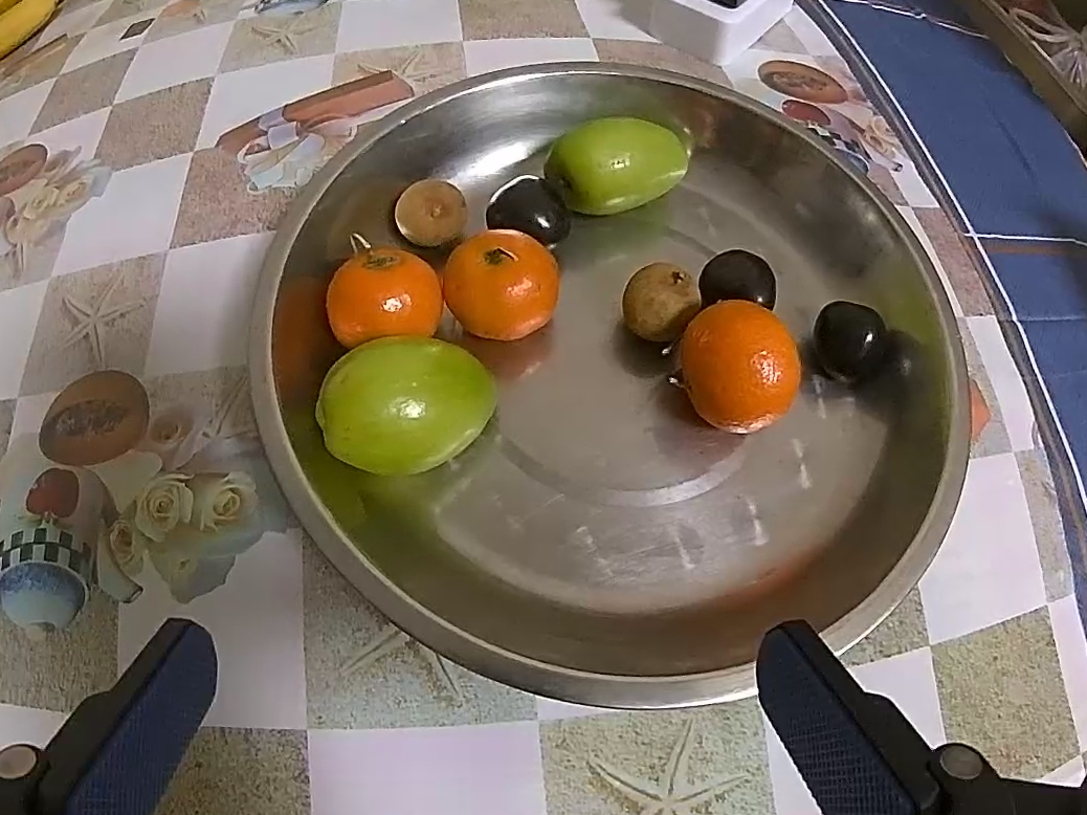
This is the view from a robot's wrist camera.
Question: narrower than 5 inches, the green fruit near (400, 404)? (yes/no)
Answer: yes

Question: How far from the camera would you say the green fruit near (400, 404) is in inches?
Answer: approx. 6.6 inches

